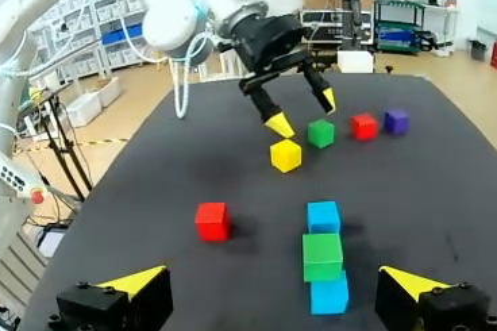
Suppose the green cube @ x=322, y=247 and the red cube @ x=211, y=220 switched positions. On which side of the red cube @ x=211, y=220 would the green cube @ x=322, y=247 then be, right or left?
left

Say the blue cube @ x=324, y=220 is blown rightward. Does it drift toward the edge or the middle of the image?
the edge

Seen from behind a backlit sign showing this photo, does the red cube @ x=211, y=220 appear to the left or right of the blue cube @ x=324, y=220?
right

